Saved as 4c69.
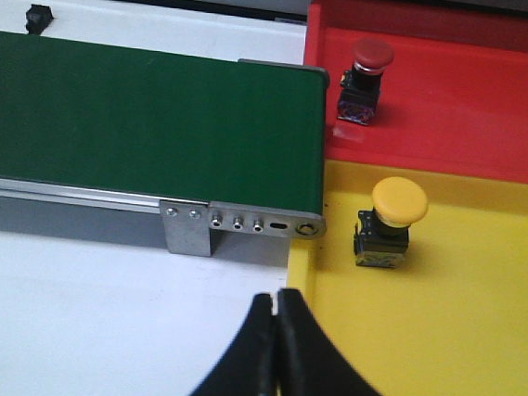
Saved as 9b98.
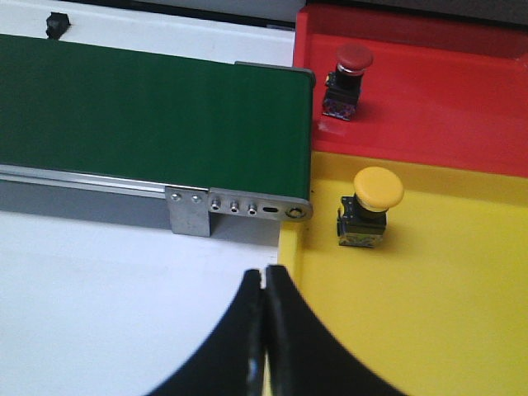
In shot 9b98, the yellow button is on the right.
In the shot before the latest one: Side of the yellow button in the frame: right.
